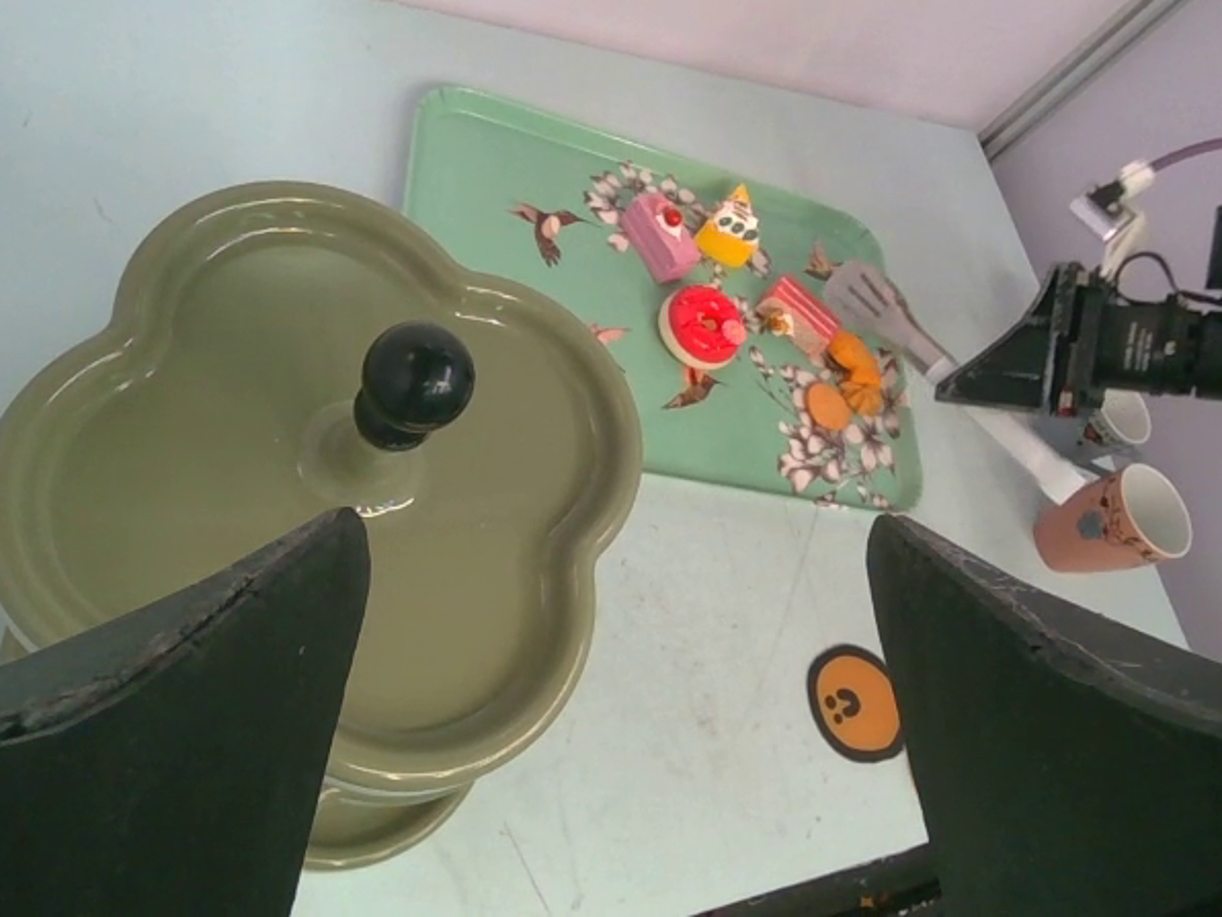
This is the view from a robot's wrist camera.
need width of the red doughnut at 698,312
I'd estimate 67 mm.
